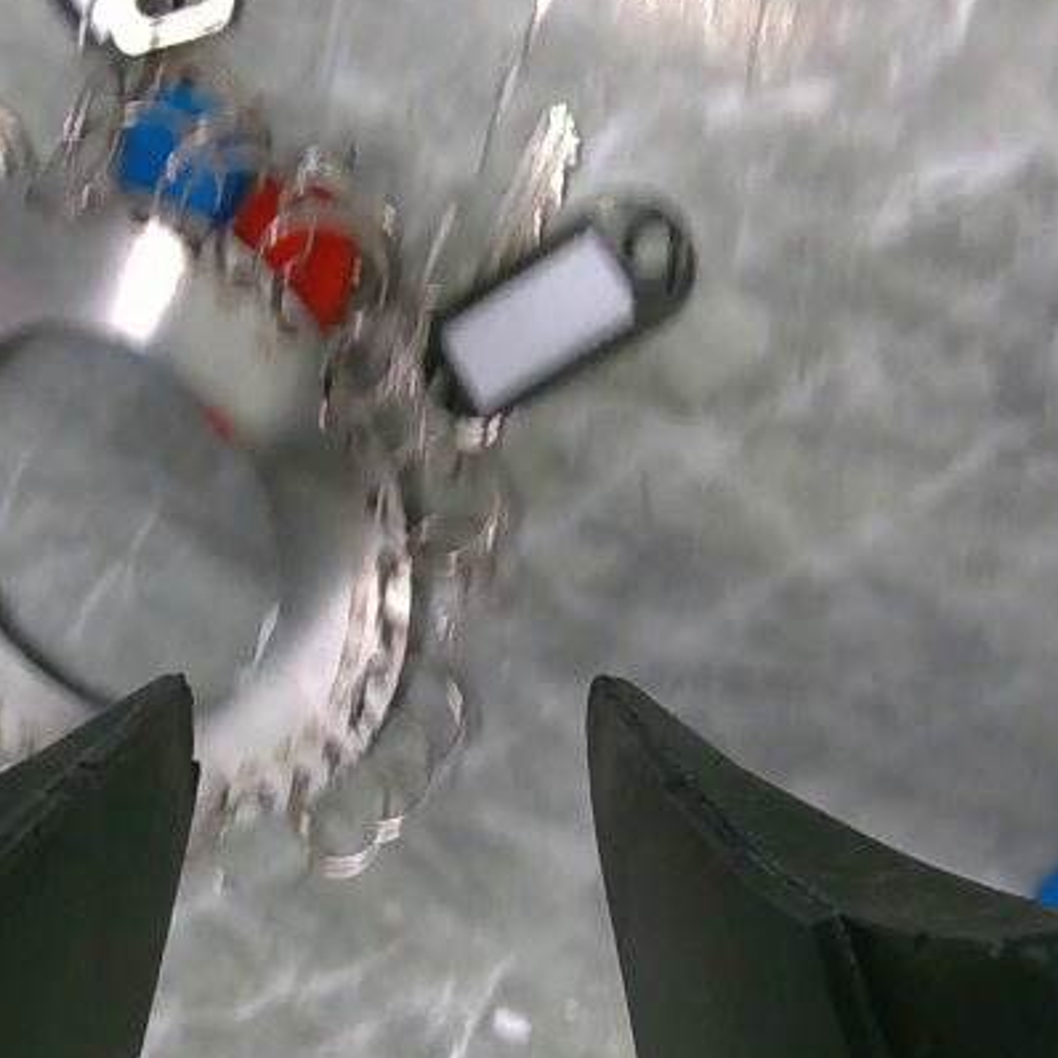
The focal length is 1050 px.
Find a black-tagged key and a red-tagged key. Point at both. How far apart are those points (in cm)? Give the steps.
Black-tagged key: at (607, 277), depth ≈ 16.5 cm
Red-tagged key: at (325, 272), depth ≈ 18.0 cm
Gap across the image ≈ 4.6 cm
Depth gap = 18.0 − 16.5 = 1.5 cm
Total distance = √(gap across the image² + depth gap²) = √(4.6² + 1.5²) = 4.8 cm
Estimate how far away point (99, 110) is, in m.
0.190
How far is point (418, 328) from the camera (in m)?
0.179
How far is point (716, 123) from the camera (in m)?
0.152
